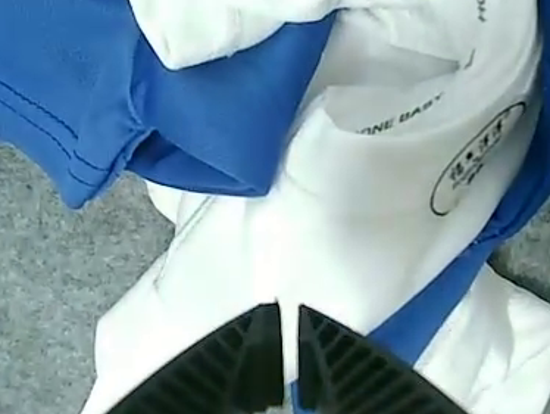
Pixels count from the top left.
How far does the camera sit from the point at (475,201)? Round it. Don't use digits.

Sixteen centimetres.

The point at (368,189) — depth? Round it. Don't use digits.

Fifteen centimetres.

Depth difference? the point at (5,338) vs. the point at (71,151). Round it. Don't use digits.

Six centimetres.

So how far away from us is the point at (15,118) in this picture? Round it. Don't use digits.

Twenty-one centimetres.

